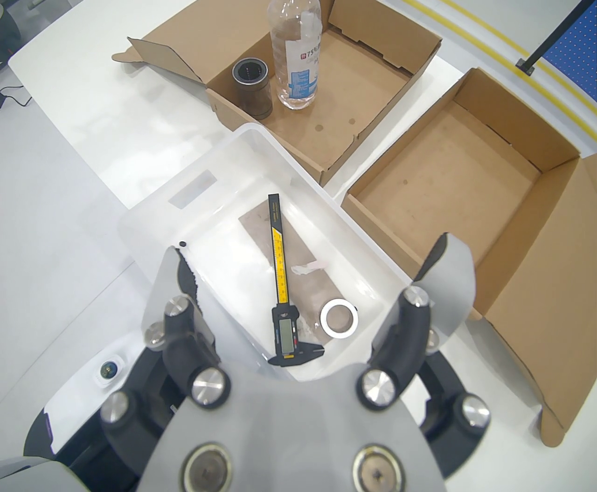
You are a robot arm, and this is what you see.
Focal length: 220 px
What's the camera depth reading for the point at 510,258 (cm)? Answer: About 27.4 centimetres from the camera.
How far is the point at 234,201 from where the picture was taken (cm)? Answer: It's 33.8 centimetres away.
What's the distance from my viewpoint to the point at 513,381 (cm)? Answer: Maybe 28.2 centimetres.
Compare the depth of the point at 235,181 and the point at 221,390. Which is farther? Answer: Looks like the point at 235,181.
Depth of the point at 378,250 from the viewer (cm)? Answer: 22.6 centimetres or so.
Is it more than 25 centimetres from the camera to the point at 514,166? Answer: Yes.
